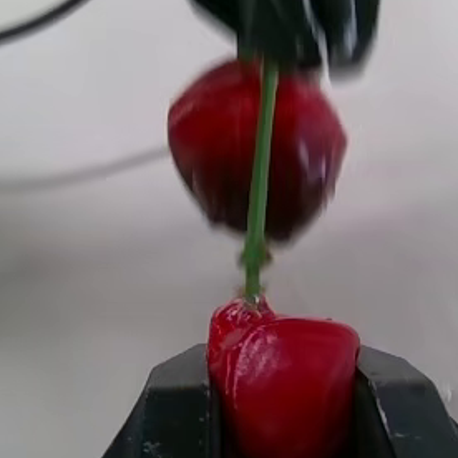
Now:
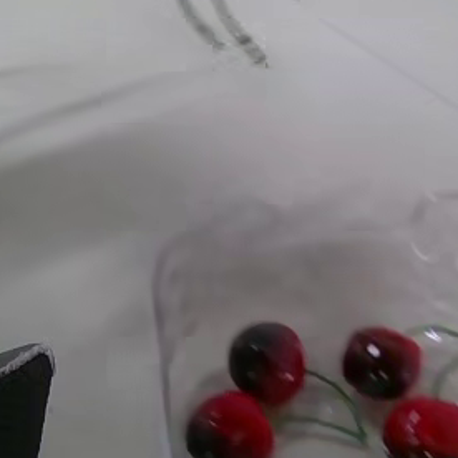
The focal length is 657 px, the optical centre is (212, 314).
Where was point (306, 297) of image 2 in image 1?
hidden
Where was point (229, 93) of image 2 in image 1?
hidden
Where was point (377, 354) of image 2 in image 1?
out of view
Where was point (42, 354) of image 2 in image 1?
on the gripper
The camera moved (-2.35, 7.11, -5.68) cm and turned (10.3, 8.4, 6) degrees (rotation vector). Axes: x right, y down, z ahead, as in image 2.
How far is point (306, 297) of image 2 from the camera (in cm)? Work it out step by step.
Match in image 1: hidden, so can't triangulate
Depth by eye ≈ 29.5 cm
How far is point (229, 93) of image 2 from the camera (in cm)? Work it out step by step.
Match in image 1: hidden, so can't triangulate
Depth by eye ≈ 39.7 cm
